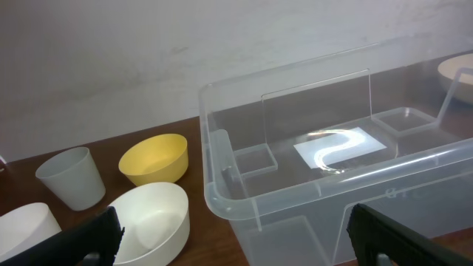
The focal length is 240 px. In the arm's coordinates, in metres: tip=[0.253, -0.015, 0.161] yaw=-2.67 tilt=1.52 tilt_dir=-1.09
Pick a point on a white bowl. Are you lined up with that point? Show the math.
White bowl: at (151, 207)
Spot straight below the gripper: below the picture
Offset right in the picture ~ -0.154 m
Offset up in the picture ~ 0.178 m
Picture right, in the arm's axes = (cos(yaw), sin(yaw)) = (cos(-2.67), sin(-2.67)) = (-0.891, -0.454)
Picture up, in the arm's axes = (-sin(yaw), cos(yaw)) = (0.454, -0.891)
Move = offset right * picture right + offset up * picture up = -0.154 * (-0.891, -0.454) + 0.178 * (0.454, -0.891) = (0.218, -0.089) m
New position = tip + move = (0.253, -0.015) + (0.218, -0.089) = (0.471, -0.104) m
Length of the move = sqrt(0.218**2 + (-0.089)**2) = 0.235 m
Lined up (within 0.02 m)? 0.235 >= 0.02, so no
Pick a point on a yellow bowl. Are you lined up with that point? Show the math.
Yellow bowl: at (155, 161)
Spot straight below the gripper: below the picture
Offset right in the picture ~ -0.186 m
Offset up in the picture ~ 0.298 m
Picture right, in the arm's axes = (cos(yaw), sin(yaw)) = (cos(-2.67), sin(-2.67)) = (-0.891, -0.454)
Picture up, in the arm's axes = (-sin(yaw), cos(yaw)) = (0.454, -0.891)
Move = offset right * picture right + offset up * picture up = -0.186 * (-0.891, -0.454) + 0.298 * (0.454, -0.891) = (0.301, -0.181) m
New position = tip + move = (0.253, -0.015) + (0.301, -0.181) = (0.554, -0.196) m
Length of the move = sqrt(0.301**2 + (-0.181)**2) = 0.351 m
Lined up (within 0.02 m)? 0.351 >= 0.02, so no
